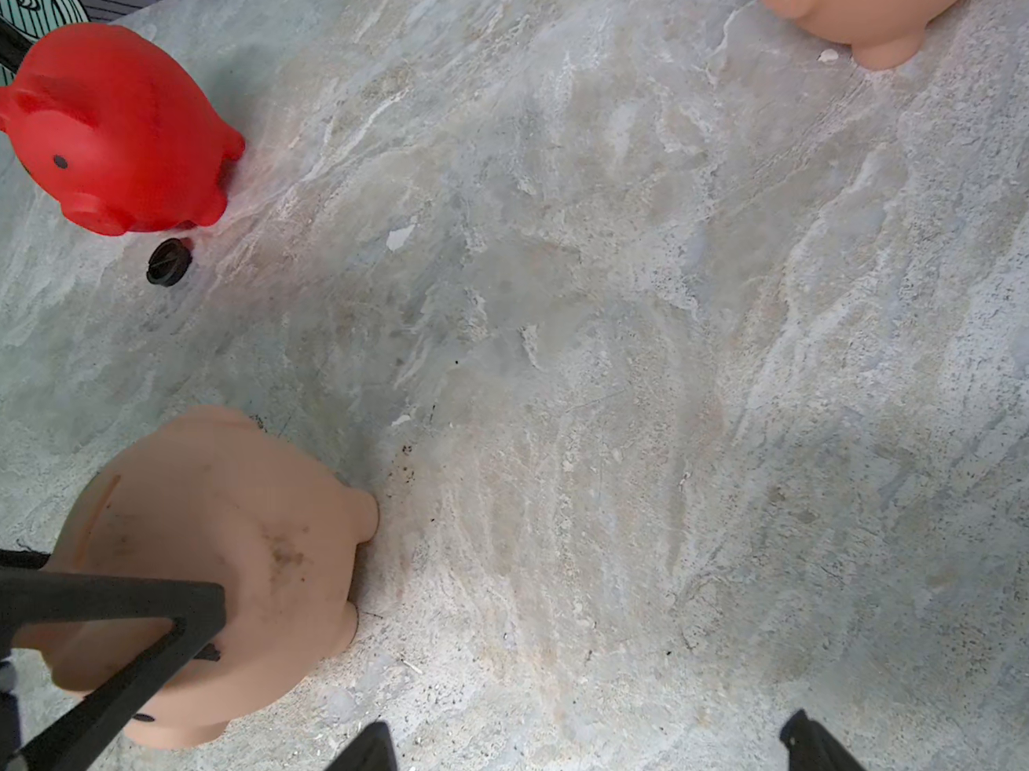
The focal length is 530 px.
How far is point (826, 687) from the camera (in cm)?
19.6
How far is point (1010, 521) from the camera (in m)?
0.19
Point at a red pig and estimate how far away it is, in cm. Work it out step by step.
Pixel: (122, 139)
Endpoints: (51, 194), (180, 67)
Size in pixels = sqrt((180 - 51)**2 + (194 - 67)**2) = 181 px
Actual size ~ 11.1 cm
Depth = focal length * actual size / size in pixels = 530 * 11.1 / 181 = 32.5 cm
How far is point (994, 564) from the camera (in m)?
0.19
